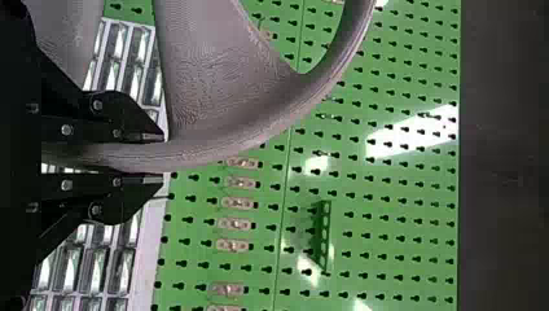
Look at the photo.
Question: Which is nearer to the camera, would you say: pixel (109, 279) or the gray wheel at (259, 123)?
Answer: gray wheel at (259, 123)

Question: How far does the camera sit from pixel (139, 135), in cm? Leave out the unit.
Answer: 13.3

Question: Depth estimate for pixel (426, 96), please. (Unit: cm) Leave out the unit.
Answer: 80.0

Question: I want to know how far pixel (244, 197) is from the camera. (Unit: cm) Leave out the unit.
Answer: 68.2

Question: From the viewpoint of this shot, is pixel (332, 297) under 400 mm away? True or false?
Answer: false

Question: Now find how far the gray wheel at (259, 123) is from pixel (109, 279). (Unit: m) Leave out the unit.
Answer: 0.488

